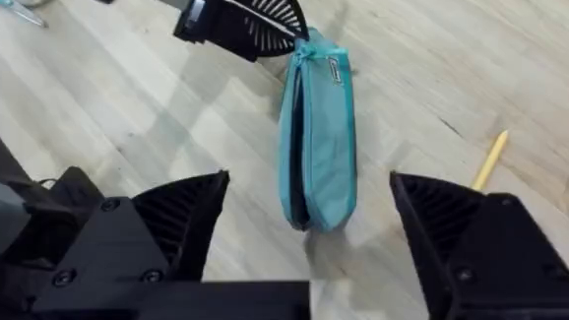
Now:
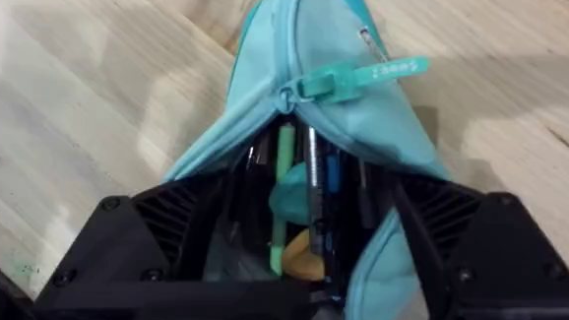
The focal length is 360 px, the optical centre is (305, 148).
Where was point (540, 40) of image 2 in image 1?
[432, 76]
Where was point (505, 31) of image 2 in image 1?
[415, 72]
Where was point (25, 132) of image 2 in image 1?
[152, 119]
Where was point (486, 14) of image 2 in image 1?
[406, 64]
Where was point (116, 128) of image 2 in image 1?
[208, 117]
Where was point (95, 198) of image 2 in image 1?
[186, 158]
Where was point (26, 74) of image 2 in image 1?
[161, 88]
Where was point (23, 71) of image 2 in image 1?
[160, 86]
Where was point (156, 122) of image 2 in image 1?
[231, 114]
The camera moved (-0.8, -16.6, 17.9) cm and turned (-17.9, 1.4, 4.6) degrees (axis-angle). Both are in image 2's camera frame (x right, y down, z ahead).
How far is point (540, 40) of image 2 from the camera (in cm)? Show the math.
Same point in image 1: (432, 76)
Lens distortion: small
Corrected for the turn = (432, 76) rotated by (17.9, -1.4, -4.6) degrees = (426, -63)
Shift in x = 426 - 540 = -114 px
Pixels from centre = 426 - 305 = 121 px
Depth = (focal length · move right - pixels from centre · move ahead) / shift = (360 · (-0.8) - 121 · 17.9) / (-114) = (-288 - 2165.9) / (-114) = -2453.9 / (-114) = 21.5 cm
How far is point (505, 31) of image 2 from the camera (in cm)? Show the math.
Same point in image 1: (415, 72)
Lens distortion: small
Corrected for the turn = (415, 72) rotated by (17.9, -1.4, -4.6) degrees = (407, -67)
Shift in x = 407 - 505 = -98 px
Pixels from centre = 407 - 305 = 102 px
Depth = (focal length · move right - pixels from centre · move ahead) / shift = (360 · (-0.8) - 102 · 17.9) / (-98) = (-288 - 1825.8) / (-98) = -2113.8 / (-98) = 21.6 cm
